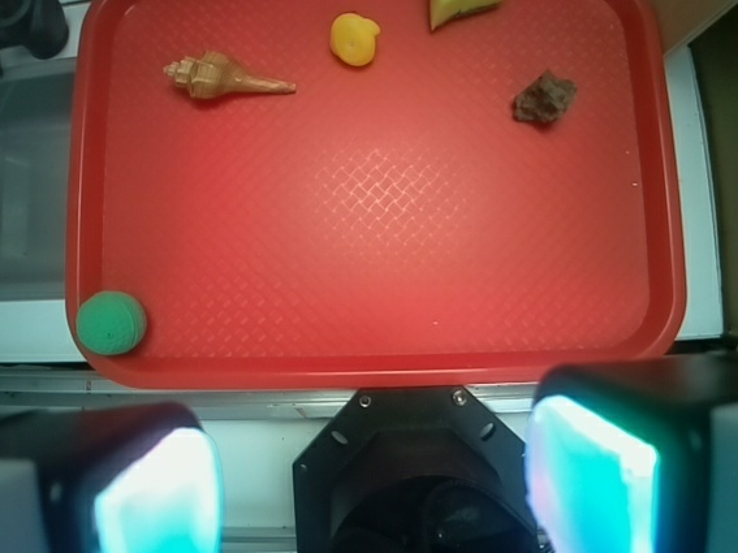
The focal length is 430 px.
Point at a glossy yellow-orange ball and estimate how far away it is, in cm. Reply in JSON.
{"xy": [357, 39], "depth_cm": 28.2}
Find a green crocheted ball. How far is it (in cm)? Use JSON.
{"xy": [111, 322], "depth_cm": 26.5}
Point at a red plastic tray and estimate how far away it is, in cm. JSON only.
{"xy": [372, 285], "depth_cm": 29.2}
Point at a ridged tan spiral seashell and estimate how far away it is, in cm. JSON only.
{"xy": [224, 78], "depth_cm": 28.3}
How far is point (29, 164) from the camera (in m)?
0.30
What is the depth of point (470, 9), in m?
0.30
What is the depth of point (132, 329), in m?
0.27
